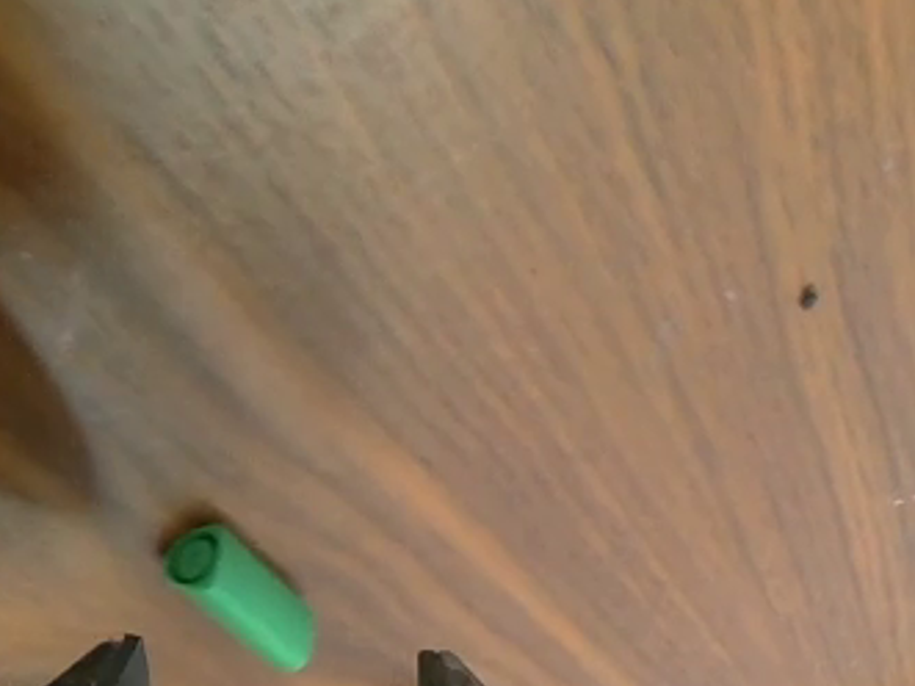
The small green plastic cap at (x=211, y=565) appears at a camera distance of 16.5 cm.
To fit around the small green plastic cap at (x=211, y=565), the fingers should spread 1.2 cm.
